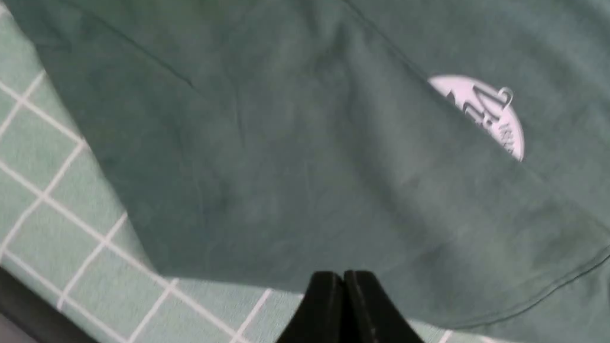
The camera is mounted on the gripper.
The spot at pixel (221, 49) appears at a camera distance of 0.323 metres.
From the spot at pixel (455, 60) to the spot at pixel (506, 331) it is 0.156 metres.
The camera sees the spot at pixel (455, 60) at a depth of 0.311 metres.
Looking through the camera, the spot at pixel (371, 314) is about 0.093 metres away.
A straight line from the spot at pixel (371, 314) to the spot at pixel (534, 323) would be 0.238 metres long.
